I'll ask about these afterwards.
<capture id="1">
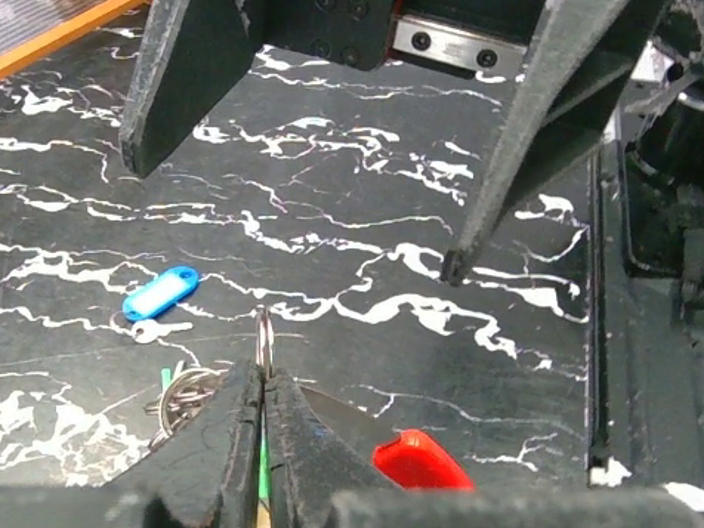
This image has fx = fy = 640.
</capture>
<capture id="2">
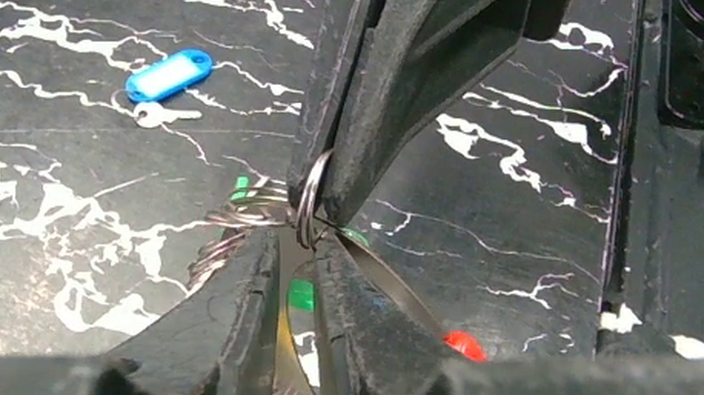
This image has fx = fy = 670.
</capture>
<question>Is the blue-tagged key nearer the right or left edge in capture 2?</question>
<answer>Left.</answer>
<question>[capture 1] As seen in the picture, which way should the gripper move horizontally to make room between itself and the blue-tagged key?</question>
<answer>Right.</answer>
